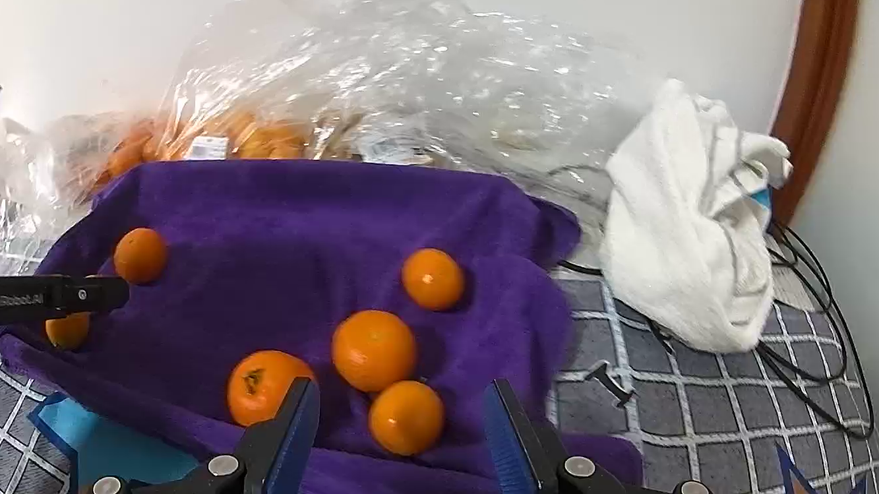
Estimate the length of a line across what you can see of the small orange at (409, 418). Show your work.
True span ~ 3.2 cm
Edge pixels: (368, 418), (444, 418)
Apparent span = 444 - 368 = 76 px
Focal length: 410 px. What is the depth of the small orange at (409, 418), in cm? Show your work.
Depth = focal length * true span / apparent span = 410 * 3.2 / 76 = 17.3 cm
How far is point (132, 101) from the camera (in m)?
0.409
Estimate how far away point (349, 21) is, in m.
0.318
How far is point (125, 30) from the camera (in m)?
0.340
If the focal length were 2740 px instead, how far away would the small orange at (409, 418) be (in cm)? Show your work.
Depth = focal length * true span / apparent span = 2740 * 3.2 / 76 = 115.4 cm
